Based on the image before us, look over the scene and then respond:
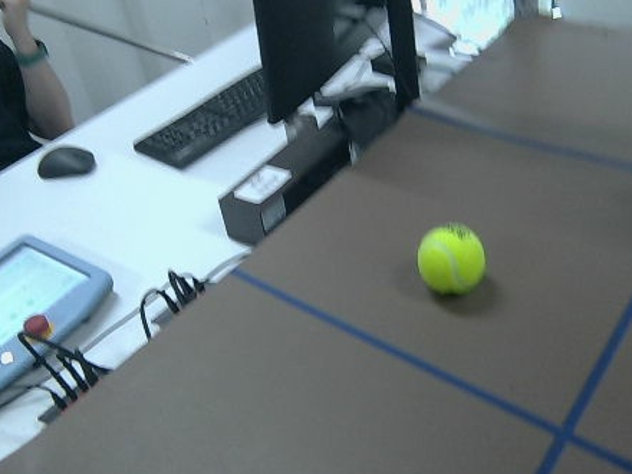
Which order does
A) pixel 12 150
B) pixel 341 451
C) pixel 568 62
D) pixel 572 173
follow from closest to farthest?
pixel 341 451, pixel 572 173, pixel 568 62, pixel 12 150

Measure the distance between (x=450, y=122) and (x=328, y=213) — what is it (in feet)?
0.859

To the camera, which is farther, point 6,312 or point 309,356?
point 6,312

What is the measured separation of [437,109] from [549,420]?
560mm

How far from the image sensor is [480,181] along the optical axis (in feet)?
2.799

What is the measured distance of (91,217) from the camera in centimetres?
110.3

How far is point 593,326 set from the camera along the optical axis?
64.4 centimetres

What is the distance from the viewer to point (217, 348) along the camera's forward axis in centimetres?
68.6

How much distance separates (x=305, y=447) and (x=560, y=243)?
14.56 inches

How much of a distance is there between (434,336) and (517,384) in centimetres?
9.3

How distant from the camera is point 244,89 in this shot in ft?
4.449

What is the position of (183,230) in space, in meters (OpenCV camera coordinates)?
(-0.208, -0.010, 1.039)

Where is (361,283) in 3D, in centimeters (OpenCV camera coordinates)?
(5.0, 5.1, 73.4)

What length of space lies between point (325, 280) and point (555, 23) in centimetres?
74.4

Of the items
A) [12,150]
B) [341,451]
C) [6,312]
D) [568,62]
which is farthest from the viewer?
[12,150]

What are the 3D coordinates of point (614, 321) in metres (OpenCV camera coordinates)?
(0.288, 0.081, 0.647)

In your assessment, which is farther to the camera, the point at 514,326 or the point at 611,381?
the point at 514,326

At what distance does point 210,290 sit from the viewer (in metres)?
0.757

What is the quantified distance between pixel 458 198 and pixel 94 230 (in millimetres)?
588

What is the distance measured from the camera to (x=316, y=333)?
685mm

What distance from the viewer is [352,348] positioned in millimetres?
663

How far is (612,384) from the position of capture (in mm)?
590

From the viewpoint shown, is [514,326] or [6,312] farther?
[6,312]
